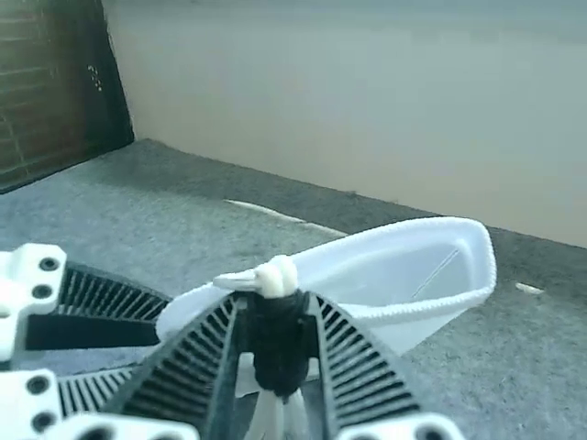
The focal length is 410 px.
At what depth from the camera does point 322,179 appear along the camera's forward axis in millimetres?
575

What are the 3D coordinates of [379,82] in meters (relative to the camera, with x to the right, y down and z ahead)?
(0.085, -0.156, 0.471)

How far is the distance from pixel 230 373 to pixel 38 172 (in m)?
0.699

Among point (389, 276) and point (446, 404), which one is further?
point (446, 404)

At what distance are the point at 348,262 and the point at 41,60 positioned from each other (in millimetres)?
675

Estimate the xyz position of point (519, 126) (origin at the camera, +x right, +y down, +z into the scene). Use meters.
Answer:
(0.216, -0.094, 0.416)

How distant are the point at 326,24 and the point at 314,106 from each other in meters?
0.098

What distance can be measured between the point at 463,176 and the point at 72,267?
42.0 cm

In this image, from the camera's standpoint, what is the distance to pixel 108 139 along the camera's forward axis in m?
0.729

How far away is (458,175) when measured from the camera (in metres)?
0.473

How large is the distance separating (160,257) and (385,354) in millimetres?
401

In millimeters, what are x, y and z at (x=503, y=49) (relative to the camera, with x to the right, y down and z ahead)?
(188, -162, 391)

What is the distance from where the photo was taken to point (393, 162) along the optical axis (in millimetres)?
508

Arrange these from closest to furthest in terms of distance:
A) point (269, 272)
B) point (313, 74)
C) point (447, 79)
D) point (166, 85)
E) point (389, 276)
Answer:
point (269, 272) → point (389, 276) → point (447, 79) → point (313, 74) → point (166, 85)

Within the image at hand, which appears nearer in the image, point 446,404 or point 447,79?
point 446,404

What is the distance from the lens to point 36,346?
0.465ft

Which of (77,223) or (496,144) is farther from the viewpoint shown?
(77,223)

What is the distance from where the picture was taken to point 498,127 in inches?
16.81

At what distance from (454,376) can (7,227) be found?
54.1 centimetres

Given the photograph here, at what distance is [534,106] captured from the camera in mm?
401

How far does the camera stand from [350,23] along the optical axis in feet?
1.488

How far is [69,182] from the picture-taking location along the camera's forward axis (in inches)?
24.57

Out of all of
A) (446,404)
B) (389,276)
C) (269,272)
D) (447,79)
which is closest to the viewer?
(269,272)
